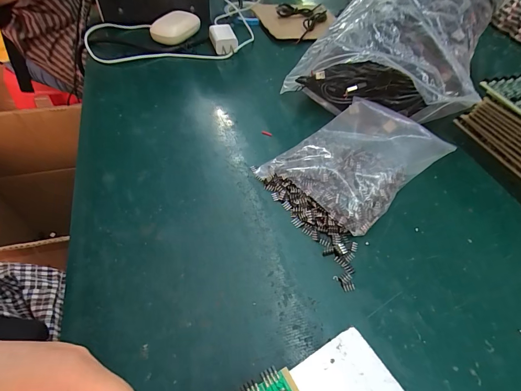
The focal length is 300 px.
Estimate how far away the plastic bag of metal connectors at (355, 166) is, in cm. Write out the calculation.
Edges: (255, 172), (456, 148)
True span ≈ 21.9 cm
Span in the image = √((456 − 255)² + (172 − 148)²) = 202 px
Distance = focal length × true span / span in the image = 300 × 21.9 / 202 = 32.5 cm
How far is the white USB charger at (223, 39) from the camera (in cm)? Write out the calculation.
Edges: (215, 24), (228, 54)
True span ≈ 5.2 cm
Span in the image = √((228 − 215)² + (54 − 24)²) = 33 px
Distance = focal length × true span / span in the image = 300 × 5.2 / 33 = 47.3 cm
